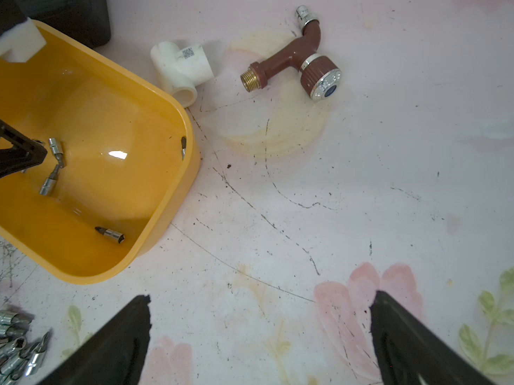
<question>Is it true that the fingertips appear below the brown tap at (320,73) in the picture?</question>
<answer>yes</answer>
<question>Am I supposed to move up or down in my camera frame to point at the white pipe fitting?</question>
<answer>up</answer>
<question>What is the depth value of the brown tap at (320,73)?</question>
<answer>0.237 meters</answer>
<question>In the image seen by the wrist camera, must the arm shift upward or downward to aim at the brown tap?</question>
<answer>up</answer>
